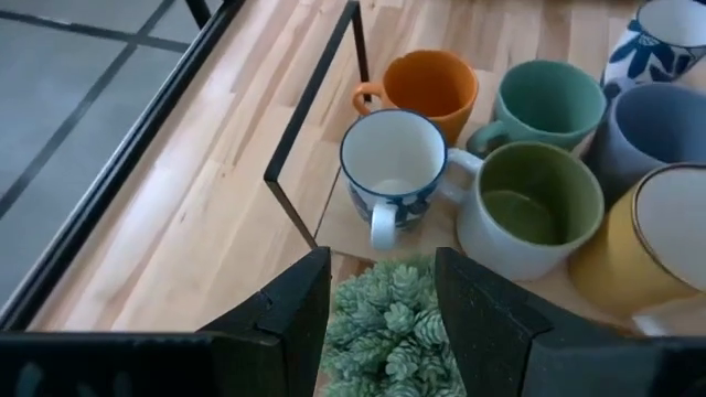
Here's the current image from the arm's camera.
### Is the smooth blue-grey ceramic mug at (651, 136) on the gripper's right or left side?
The answer is right.

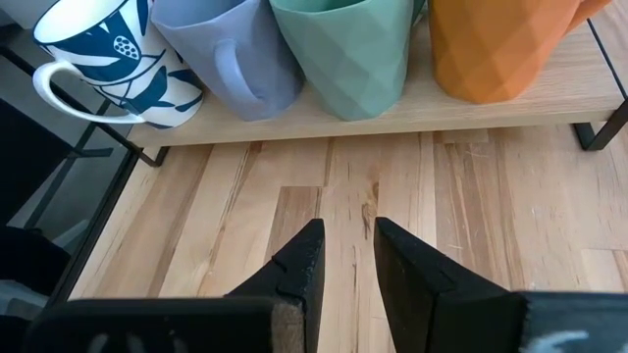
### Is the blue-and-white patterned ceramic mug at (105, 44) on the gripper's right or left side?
The answer is left.

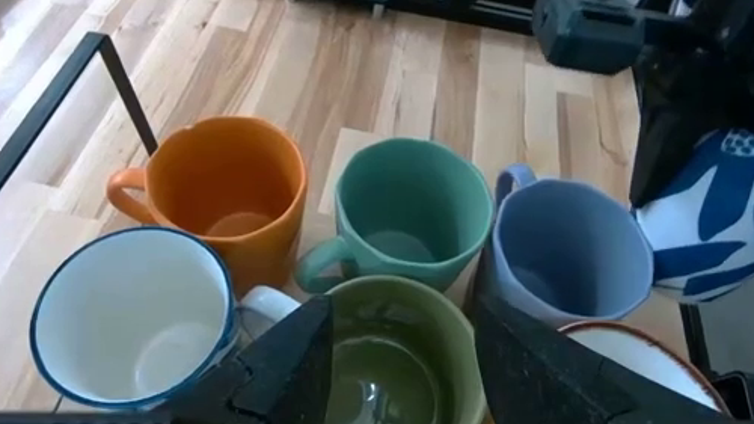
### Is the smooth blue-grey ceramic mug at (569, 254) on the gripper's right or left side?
The answer is right.

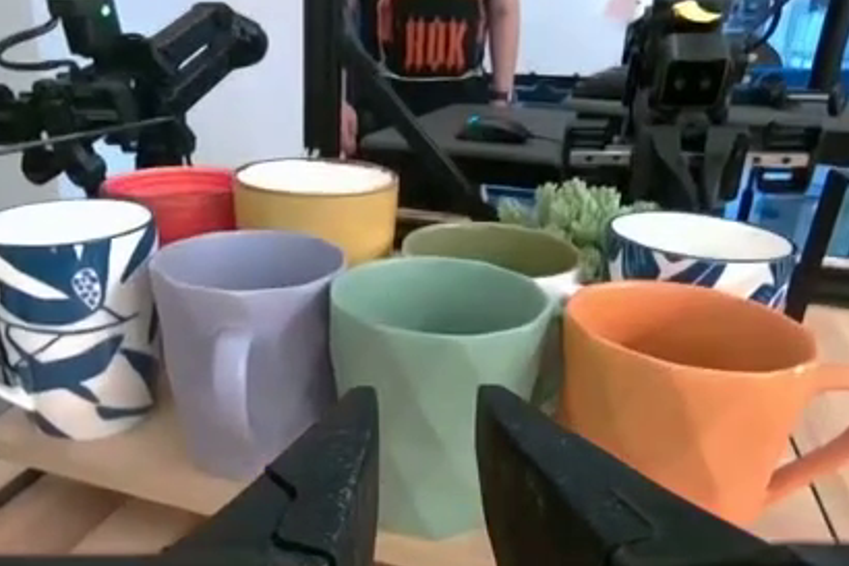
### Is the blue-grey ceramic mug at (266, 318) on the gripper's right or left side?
The answer is left.

